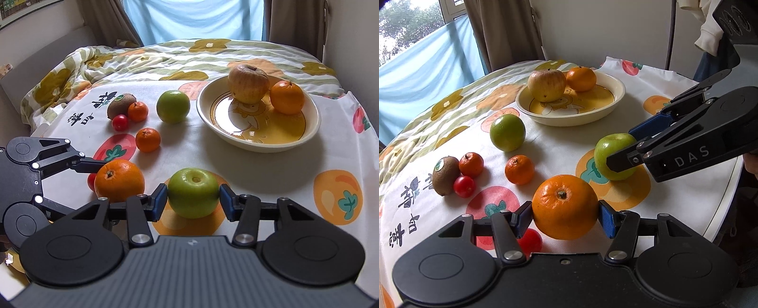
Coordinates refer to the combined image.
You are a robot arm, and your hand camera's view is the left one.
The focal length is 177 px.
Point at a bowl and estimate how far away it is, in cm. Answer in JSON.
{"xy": [315, 125], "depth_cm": 20.3}
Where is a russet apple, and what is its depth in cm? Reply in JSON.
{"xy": [248, 80], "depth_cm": 24.6}
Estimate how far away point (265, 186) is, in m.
0.193
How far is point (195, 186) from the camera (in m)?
0.131
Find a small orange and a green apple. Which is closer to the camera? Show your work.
Small orange: pixel (287, 97), depth ≈ 23.3 cm
Green apple: pixel (193, 191), depth ≈ 13.0 cm
Comparison: 13.0 < 23.3
Answer: green apple
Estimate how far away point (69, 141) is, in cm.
17.4
